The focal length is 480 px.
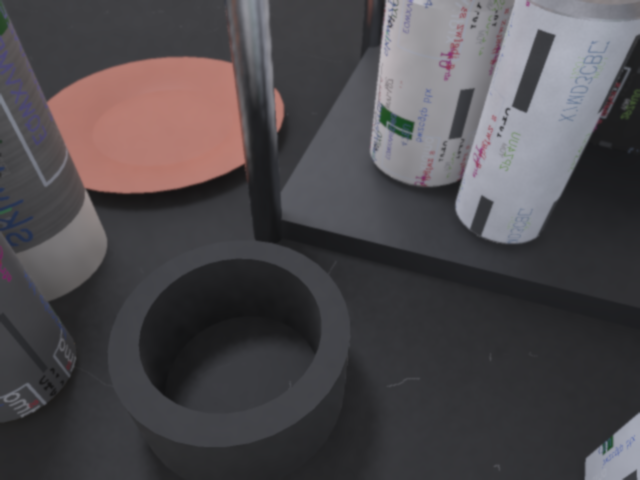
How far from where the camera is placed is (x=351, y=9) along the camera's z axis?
56.5 centimetres

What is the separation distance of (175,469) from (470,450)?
12.9 centimetres

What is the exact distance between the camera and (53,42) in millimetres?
493

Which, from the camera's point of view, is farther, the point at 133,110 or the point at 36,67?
the point at 36,67

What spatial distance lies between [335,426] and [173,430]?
0.080 metres

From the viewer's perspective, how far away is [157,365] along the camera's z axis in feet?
0.724

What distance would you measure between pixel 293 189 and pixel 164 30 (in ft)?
1.057

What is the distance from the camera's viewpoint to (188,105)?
404mm

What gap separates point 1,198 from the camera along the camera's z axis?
21.7 cm

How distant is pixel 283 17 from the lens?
546 millimetres

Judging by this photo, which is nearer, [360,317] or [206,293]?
[206,293]

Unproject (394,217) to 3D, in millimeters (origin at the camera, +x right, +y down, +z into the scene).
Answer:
(46, -14, 293)

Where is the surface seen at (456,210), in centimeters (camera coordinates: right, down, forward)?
(8.4, -1.8, 29.1)

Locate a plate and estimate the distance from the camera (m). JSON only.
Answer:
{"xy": [153, 124], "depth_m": 0.383}

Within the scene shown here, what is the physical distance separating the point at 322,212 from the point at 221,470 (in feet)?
0.523

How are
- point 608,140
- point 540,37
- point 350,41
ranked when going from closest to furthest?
point 540,37
point 608,140
point 350,41

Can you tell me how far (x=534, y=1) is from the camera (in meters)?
0.193

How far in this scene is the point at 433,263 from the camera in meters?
0.275
